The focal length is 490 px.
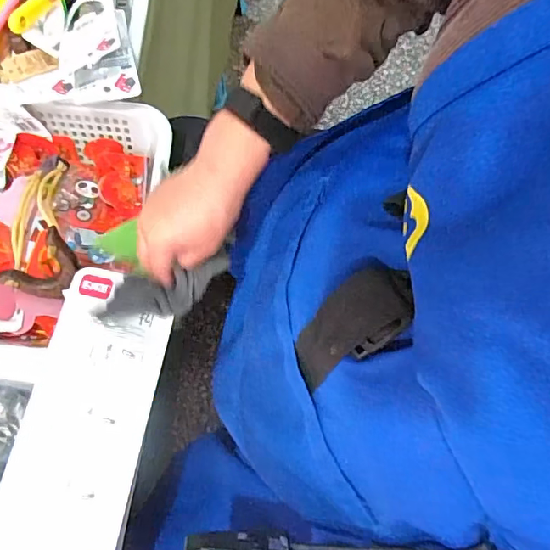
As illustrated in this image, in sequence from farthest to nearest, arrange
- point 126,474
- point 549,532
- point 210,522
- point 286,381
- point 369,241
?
point 210,522 → point 126,474 → point 286,381 → point 369,241 → point 549,532

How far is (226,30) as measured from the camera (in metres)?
1.23

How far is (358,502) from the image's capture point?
1.071 feet

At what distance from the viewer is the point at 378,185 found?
11.42 inches

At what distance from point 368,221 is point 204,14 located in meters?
1.04

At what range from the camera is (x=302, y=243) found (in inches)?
14.19

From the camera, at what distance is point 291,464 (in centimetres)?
37.5

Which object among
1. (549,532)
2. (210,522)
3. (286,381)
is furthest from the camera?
(210,522)

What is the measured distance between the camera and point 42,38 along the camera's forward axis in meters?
0.54

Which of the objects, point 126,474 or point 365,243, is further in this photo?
point 126,474

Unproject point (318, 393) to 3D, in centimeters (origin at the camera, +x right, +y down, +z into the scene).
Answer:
(2.7, 7.6, 32.1)

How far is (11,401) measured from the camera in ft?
1.55

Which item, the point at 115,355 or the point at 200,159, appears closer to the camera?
the point at 200,159

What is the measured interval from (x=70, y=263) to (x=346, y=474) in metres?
0.34

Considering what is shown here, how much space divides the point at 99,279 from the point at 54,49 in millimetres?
281

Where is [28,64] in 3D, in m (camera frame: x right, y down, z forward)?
(-0.278, -0.237, 0.534)

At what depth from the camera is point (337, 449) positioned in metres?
0.32

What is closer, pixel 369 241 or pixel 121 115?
pixel 369 241

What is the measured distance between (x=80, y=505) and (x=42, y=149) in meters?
0.41

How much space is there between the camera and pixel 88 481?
0.40 m

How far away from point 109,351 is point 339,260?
25.0 centimetres

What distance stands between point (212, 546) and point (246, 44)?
347 mm

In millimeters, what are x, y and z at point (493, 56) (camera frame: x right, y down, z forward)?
(82, -82, 191)
